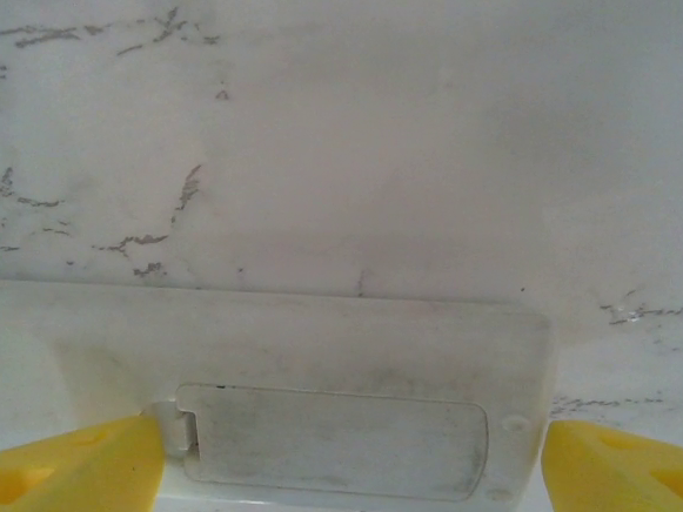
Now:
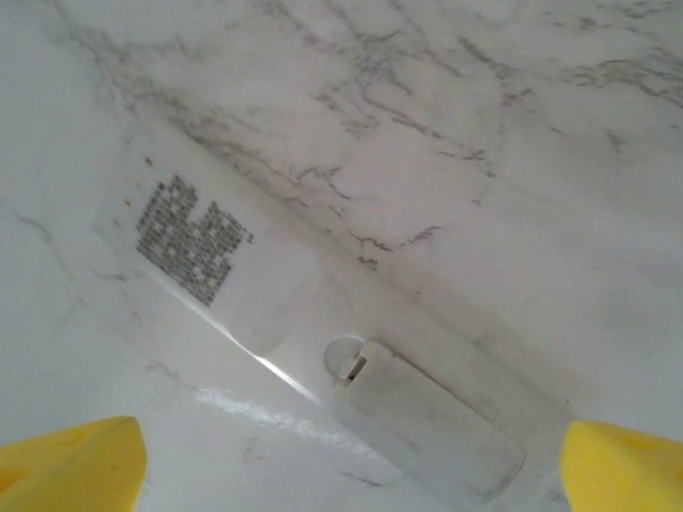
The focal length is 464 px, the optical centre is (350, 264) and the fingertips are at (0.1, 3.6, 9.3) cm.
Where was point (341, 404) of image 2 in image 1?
[211, 480]
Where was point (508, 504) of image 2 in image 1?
[502, 482]
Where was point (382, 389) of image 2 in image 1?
[240, 436]
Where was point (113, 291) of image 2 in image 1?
out of view
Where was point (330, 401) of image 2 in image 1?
[196, 482]
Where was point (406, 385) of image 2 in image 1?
[265, 415]
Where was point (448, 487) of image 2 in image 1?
[413, 503]
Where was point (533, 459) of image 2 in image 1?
[496, 411]
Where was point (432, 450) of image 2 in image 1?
[358, 472]
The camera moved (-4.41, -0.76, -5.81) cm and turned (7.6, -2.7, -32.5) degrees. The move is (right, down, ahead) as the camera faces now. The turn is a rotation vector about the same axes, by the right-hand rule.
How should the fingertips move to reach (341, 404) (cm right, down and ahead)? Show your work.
Match in image 1: (211, 480)
Lens distortion: small
Corrected for the turn = (211, 480) rotated by (-7.6, 2.7, 32.5) degrees = (111, 441)
Shift in x = 111 − 341 = -230 px
Pixels from centre = 111 − 350 = -239 px
Depth = (focal length × move right − pixels from centre × move ahead) ÷ shift = (464 × (-4.41) − (-239) × (-5.81)) ÷ (-230) = (-2046.24 − 1388.59) ÷ (-230) = -3434.83 ÷ (-230) = 14.9 cm
Right of the camera = (x − centre x) × depth ÷ focal length = (341 − 350) × 14.9 ÷ 464 = -0.3 cm
Down from the camera = (y − centre y) × depth ÷ focal length = (404 − 264) × 14.9 ÷ 464 = 4.5 cm
From the fingertips = (right, down, depth) − fingertips = (-0.3, 4.5, 14.9) − (0.1, 3.6, 9.3) = (-0.4, 0.9, 5.6) cm
If I closed now, would that point be between the fingertips? no
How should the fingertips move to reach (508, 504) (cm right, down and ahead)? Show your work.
Match in image 1: (502, 482)
Lens distortion: small
Corrected for the turn = (502, 482) rotated by (-7.6, 2.7, 32.5) degrees = (366, 623)
Shift in x = 366 − 508 = -142 px
Pixels from centre = 366 − 350 = 16 px
Depth = (focal length × move right − pixels from centre × move ahead) ÷ shift = (464 × (-4.41) − 16 × (-5.81)) ÷ (-142) = (-2046.24 − (-92.96)) ÷ (-142) = -1953.28 ÷ (-142) = 13.8 cm
Right of the camera = (x − centre x) × depth ÷ focal length = (508 − 350) × 13.8 ÷ 464 = 4.7 cm
Down from the camera = (y − centre y) × depth ÷ focal length = (504 − 264) × 13.8 ÷ 464 = 7.1 cm
From the fingertips = (right, down, depth) − fingertips = (4.7, 7.1, 13.8) − (0.1, 3.6, 9.3) = (4.6, 3.5, 4.5) cm
If I closed now, would that point be between the fingertips? no
